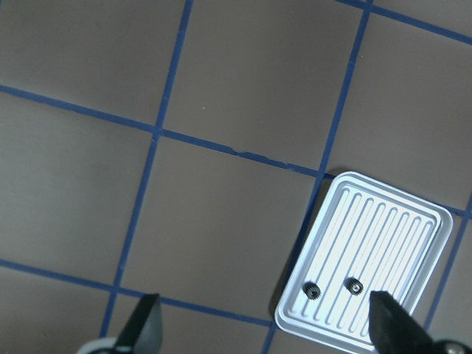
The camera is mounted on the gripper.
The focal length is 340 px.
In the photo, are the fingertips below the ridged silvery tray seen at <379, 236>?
yes

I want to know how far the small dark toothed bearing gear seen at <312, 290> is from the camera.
499 millimeters

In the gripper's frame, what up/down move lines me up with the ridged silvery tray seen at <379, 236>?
68 millimeters down

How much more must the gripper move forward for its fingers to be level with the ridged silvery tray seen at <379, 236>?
343 millimeters

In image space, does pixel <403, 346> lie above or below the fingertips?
below

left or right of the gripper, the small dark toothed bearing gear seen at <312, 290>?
right

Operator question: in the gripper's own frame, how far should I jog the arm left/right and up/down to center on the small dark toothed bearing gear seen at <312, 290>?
96 millimeters right and 145 millimeters down

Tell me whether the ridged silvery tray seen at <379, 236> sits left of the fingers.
no

